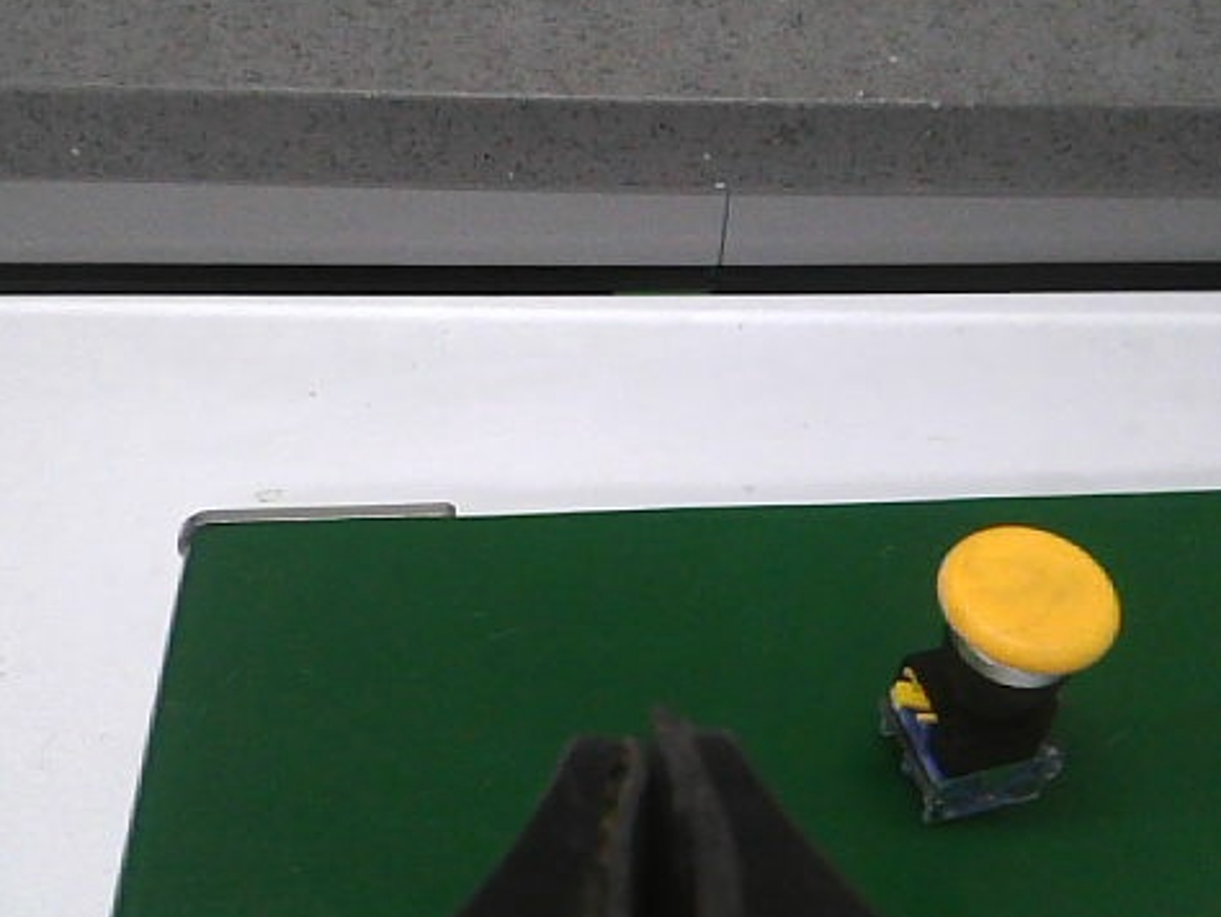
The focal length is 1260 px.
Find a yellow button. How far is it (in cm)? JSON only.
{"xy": [1026, 596], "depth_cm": 27.3}
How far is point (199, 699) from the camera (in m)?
0.334
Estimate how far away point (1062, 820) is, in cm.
31.8
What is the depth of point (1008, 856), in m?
0.311
